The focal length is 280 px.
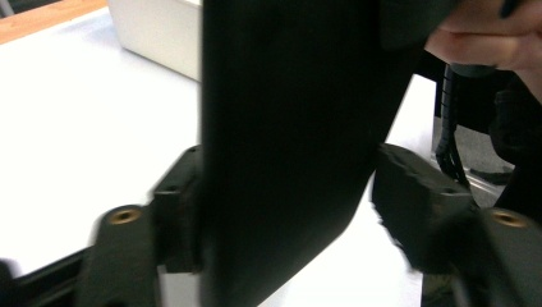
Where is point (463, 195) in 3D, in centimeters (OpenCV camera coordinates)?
(4.8, 1.0, 6.8)

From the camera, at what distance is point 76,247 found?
0.189 meters

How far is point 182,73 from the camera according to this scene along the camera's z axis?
329mm

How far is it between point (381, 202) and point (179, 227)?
2.57 inches

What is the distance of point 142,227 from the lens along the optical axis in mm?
61

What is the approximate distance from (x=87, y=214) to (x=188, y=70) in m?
0.186

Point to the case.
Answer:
[288,128]

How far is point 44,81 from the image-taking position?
291 millimetres

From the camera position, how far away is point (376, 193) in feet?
0.316

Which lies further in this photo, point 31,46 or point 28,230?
point 31,46

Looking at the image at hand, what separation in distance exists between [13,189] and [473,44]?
1.044 feet

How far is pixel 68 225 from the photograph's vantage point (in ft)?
0.649

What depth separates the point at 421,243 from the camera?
2.86 inches

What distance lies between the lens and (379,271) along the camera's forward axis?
21.4cm

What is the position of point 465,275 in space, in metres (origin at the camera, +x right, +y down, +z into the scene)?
(0.047, 0.029, 0.065)

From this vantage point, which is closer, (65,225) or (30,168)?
(65,225)

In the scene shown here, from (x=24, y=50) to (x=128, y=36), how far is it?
0.389 ft
